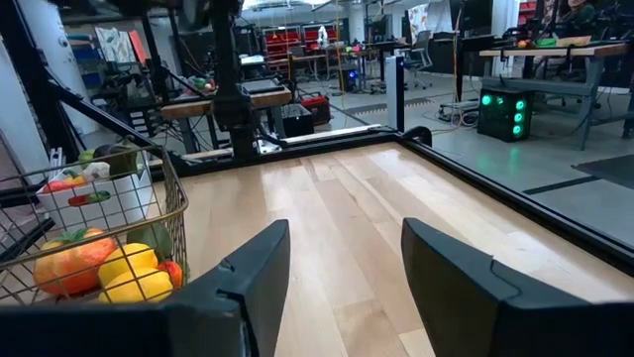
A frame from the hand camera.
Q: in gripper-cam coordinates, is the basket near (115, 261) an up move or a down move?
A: down
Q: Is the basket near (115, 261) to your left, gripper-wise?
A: yes
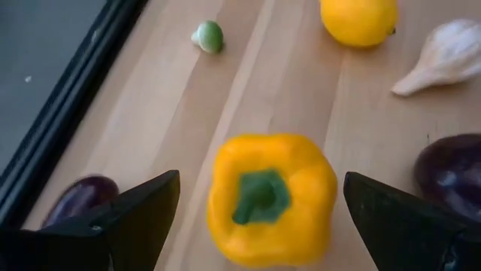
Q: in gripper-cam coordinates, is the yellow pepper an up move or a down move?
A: down
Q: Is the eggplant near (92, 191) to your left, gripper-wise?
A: yes
